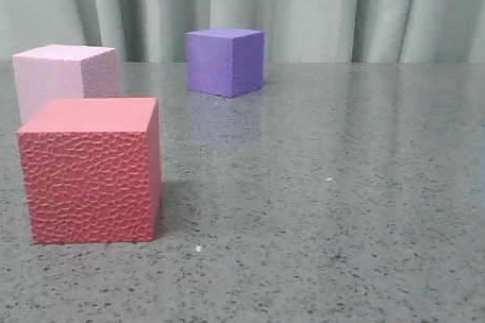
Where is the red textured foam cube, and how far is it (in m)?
(93, 166), 0.249 m
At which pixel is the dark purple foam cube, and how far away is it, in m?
(229, 63), 0.518 m
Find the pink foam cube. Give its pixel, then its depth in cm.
(57, 71), 40.9 cm
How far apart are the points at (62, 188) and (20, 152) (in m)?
0.03
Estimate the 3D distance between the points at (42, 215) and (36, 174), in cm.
2.1
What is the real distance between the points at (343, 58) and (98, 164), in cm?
52.2
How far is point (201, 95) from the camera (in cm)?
55.0
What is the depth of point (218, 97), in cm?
53.7
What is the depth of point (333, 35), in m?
0.68
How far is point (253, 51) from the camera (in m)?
0.54
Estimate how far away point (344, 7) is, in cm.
66.9
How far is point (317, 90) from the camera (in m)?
0.71
